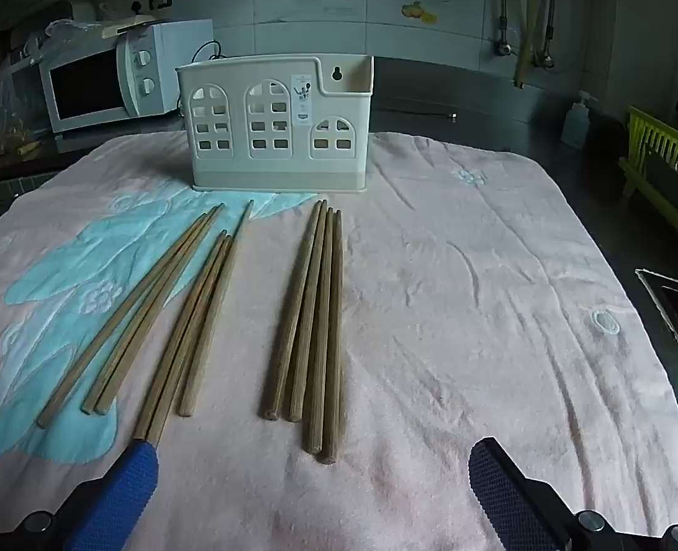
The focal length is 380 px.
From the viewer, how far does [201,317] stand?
0.775 feet

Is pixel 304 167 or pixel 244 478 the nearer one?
pixel 244 478

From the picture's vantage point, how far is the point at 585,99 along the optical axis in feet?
2.555

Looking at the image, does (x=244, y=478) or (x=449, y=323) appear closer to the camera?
(x=244, y=478)

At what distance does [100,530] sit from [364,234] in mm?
294

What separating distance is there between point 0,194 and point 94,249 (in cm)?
91.4

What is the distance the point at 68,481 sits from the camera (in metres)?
0.138

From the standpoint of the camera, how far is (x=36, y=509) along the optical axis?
120mm

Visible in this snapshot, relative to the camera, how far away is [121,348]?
0.210 metres

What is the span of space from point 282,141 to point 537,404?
0.321 meters

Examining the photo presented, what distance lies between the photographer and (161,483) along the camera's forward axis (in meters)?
0.147

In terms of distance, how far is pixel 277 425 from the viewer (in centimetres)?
17.8

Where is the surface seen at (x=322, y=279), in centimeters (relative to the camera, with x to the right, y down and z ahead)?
(-1.2, 0.3, 26.9)

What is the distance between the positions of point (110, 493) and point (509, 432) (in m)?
0.187

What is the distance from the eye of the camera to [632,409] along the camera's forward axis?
18.5 centimetres

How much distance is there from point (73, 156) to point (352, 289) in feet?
2.696

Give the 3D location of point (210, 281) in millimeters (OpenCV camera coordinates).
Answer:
(-92, 3, 264)

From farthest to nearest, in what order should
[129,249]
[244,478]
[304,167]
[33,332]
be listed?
[304,167] > [129,249] > [33,332] > [244,478]

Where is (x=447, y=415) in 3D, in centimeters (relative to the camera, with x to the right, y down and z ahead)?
(5.9, 7.2, 18.8)

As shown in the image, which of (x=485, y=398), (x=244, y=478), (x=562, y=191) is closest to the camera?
(x=244, y=478)

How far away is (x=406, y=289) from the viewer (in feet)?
0.889

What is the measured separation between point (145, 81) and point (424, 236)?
2.638 ft
